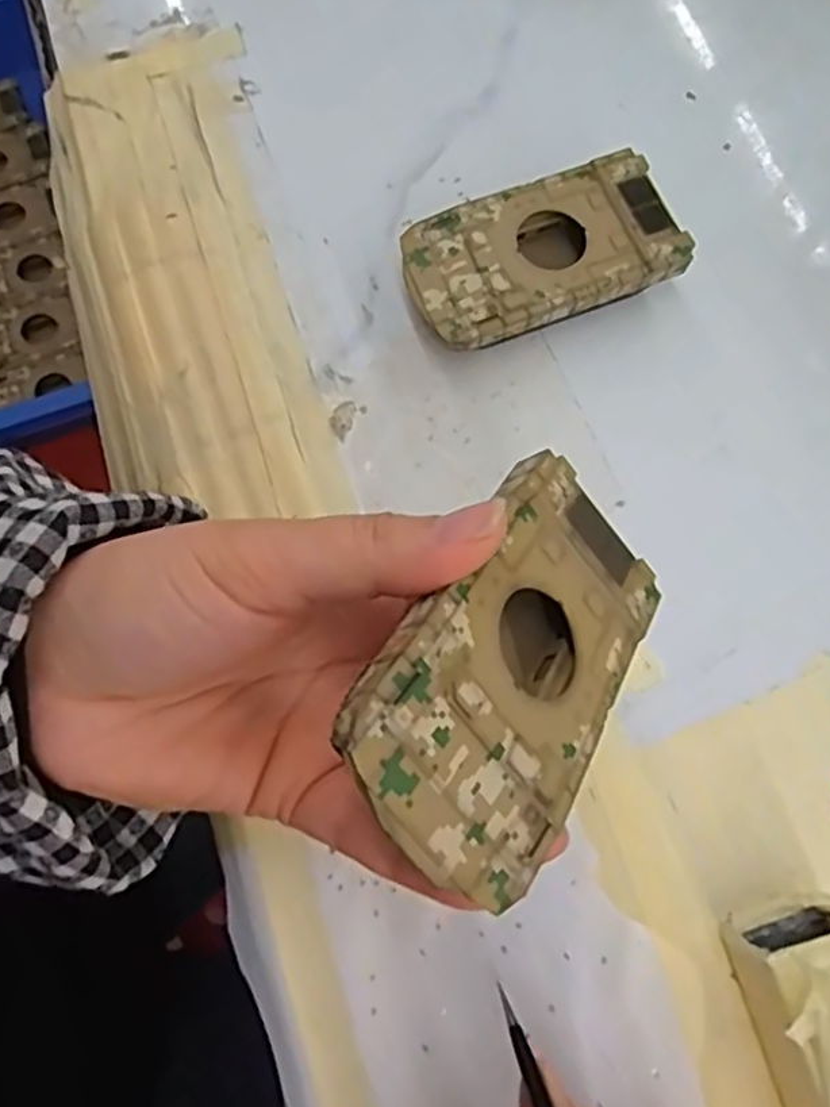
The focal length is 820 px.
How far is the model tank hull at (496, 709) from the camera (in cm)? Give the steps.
Opposite edges: (621, 537), (395, 842)
Physical size ~ 8.4 cm
Apparent size = sqrt((621 - 395)**2 + (842 - 537)**2) = 380 px
Distance from the camera = focal length * physical size / apparent size = 820 * 8.4 / 380 = 18.1 cm
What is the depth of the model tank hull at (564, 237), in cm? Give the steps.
Opposite edges: (410, 300), (666, 207)
Physical size ~ 10.0 cm
Apparent size = sqrt((666 - 410)**2 + (300 - 207)**2) = 272 px
Distance from the camera = focal length * physical size / apparent size = 820 * 10.0 / 272 = 30.1 cm
